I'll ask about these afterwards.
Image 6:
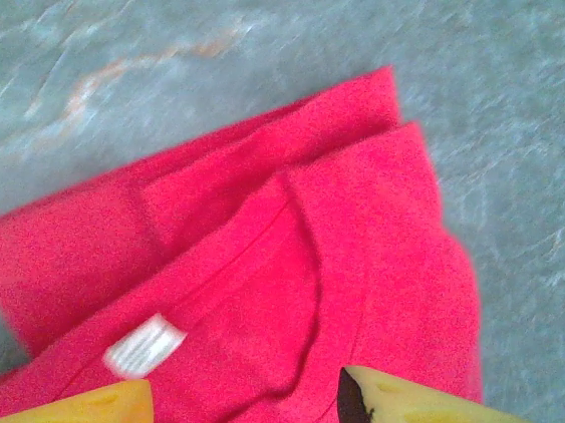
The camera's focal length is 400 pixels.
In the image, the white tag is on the left.
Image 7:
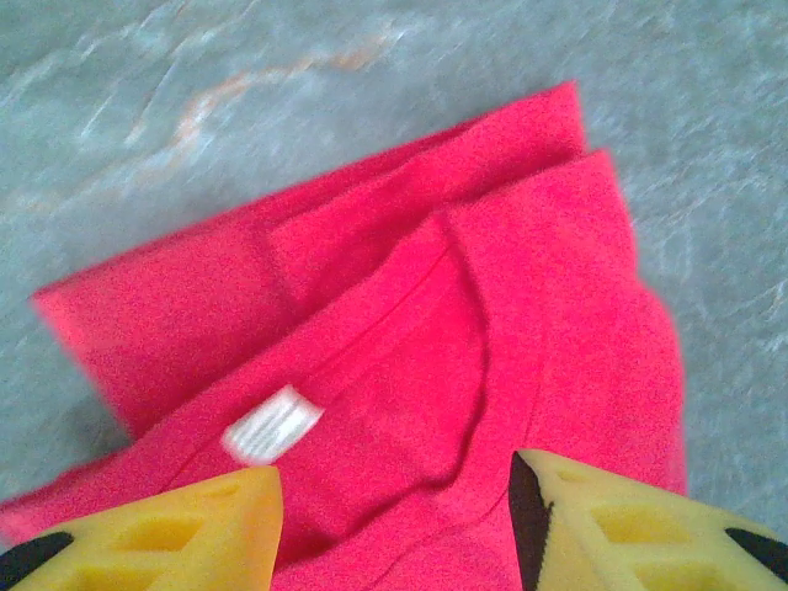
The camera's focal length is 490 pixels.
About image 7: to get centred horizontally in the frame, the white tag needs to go right.
